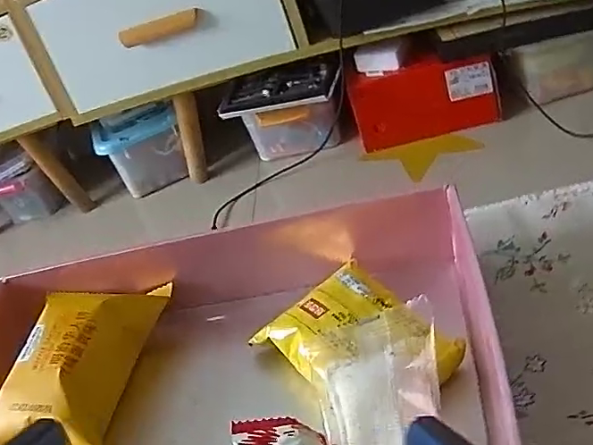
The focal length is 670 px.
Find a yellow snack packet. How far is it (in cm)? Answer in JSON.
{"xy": [74, 365], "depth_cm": 28.7}
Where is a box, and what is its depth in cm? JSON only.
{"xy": [198, 377], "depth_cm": 31.9}
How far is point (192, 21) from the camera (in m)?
0.901
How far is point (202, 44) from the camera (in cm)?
93.4
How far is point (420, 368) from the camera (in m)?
0.234
